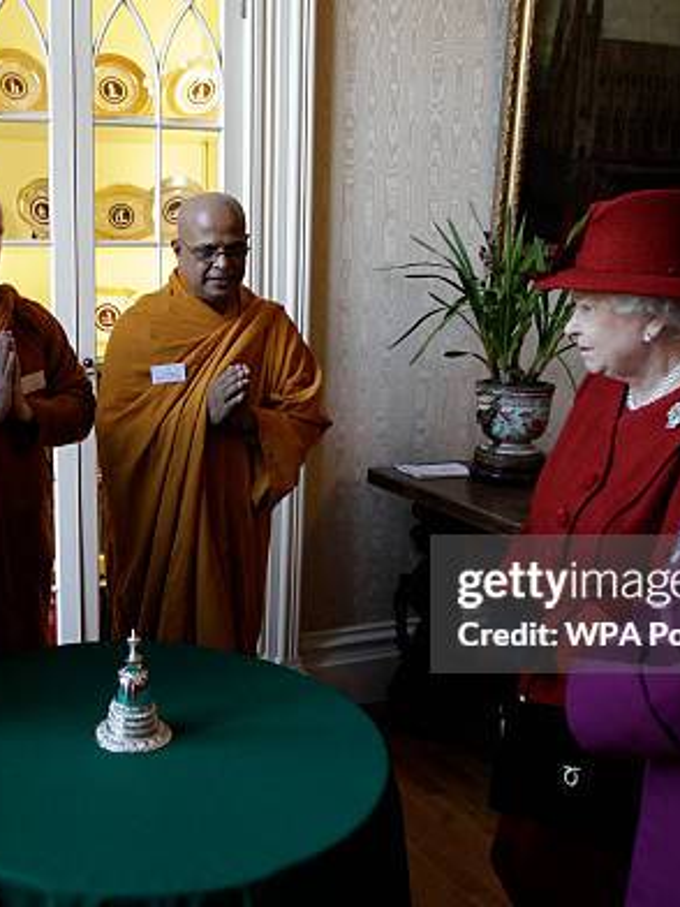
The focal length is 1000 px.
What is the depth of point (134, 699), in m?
1.64
